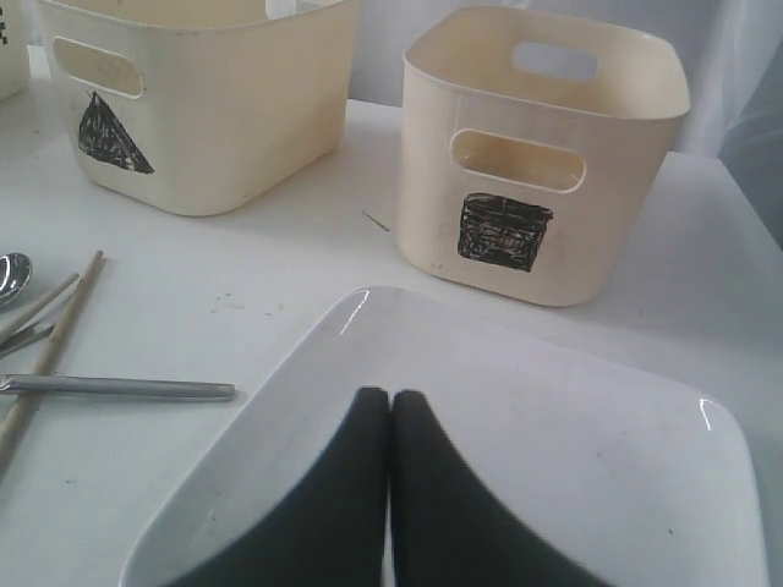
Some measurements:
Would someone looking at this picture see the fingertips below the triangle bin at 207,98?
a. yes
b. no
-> a.
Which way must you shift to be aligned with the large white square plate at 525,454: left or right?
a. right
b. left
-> a.
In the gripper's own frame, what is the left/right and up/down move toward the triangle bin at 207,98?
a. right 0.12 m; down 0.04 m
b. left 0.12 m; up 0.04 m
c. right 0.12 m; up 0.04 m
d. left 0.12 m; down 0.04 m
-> b.
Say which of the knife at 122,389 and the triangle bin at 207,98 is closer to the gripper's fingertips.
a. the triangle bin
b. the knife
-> b.
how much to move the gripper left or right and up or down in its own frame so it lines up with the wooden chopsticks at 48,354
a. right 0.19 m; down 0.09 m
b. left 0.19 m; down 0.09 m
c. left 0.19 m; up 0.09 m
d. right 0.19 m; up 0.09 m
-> b.
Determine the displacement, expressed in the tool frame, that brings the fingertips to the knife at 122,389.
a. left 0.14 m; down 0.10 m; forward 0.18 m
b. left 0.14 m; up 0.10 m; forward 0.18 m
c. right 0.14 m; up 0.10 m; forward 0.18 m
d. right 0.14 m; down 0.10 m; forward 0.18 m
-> a.
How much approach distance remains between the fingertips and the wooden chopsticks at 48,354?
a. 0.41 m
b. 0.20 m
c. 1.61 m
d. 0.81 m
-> b.
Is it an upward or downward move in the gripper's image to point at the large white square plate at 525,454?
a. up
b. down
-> b.
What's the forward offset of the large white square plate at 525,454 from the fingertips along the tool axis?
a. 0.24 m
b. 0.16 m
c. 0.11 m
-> b.
